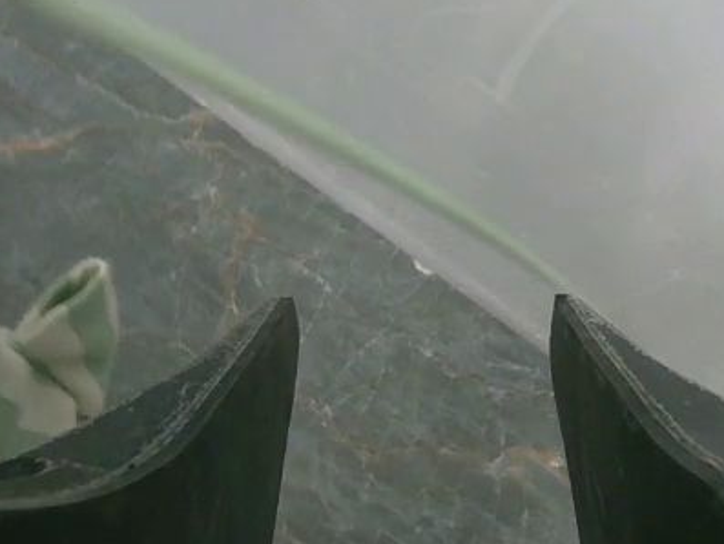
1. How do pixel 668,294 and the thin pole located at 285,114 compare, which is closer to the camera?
Pixel 668,294.
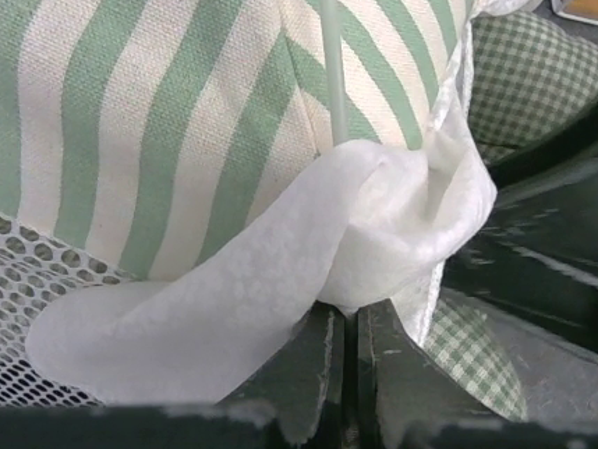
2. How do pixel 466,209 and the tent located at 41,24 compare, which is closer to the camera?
The tent located at 41,24.
